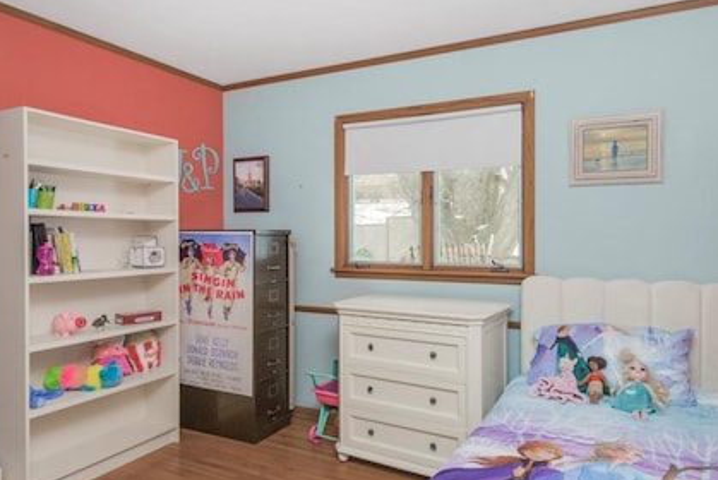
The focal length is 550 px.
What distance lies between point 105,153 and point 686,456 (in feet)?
10.9

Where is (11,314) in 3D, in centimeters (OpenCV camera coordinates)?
(-169, 37, 267)

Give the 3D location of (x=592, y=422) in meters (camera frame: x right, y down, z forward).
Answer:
(0.92, 0.72, 2.09)

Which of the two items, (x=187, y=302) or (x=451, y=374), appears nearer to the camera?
(x=451, y=374)

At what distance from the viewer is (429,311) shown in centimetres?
289

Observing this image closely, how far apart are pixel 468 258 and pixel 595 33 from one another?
1.43 meters

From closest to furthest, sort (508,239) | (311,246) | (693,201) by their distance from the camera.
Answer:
1. (693,201)
2. (508,239)
3. (311,246)

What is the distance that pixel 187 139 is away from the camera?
4086mm

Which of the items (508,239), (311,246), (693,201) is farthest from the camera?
(311,246)

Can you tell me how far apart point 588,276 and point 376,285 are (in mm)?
1352

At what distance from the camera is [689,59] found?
9.24 feet

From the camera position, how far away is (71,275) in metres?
2.84

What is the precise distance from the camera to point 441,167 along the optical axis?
11.3 feet

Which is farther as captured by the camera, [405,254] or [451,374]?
[405,254]

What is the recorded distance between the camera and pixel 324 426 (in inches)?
137

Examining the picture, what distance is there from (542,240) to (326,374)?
1646mm

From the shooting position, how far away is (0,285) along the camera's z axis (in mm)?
2732

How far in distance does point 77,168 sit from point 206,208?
4.46ft

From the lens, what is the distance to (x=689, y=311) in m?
2.65

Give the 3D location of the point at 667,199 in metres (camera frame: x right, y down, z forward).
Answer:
(1.61, -0.20, 2.83)

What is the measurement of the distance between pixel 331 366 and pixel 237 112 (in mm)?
2078

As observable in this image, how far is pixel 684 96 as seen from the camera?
282 cm
